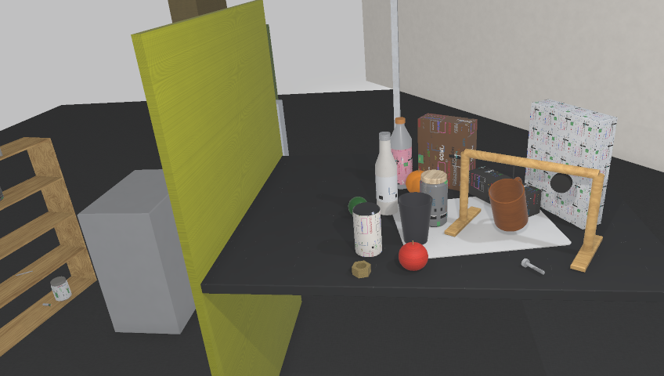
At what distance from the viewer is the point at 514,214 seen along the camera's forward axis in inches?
45.81

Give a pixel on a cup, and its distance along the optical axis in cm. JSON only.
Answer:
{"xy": [415, 216], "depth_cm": 118.9}

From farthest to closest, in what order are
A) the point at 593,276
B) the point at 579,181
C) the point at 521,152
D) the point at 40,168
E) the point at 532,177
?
the point at 40,168 → the point at 521,152 → the point at 532,177 → the point at 579,181 → the point at 593,276

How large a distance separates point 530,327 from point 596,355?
0.787 feet

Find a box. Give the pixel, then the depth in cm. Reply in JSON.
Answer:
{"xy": [445, 144], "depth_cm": 147.2}

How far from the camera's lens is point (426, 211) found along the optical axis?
1188 millimetres

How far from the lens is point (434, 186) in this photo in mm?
1258

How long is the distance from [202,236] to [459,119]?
801 millimetres

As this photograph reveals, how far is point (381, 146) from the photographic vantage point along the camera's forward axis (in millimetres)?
1329

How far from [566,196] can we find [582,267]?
0.812ft

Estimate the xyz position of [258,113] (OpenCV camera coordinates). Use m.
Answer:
(-0.240, -0.242, 1.627)

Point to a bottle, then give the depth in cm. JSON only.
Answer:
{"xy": [402, 151], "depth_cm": 149.9}

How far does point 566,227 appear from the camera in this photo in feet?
4.133

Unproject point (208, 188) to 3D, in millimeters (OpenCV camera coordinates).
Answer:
(-302, 1, 1217)

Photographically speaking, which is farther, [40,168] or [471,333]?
[40,168]

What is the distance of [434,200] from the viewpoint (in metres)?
1.272

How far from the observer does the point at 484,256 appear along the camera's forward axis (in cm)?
117.0

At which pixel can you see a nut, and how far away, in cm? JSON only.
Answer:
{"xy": [361, 269], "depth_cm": 112.8}

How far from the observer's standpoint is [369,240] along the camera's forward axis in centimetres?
118.1

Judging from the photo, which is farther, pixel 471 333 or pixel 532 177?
pixel 471 333

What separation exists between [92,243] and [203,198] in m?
0.993
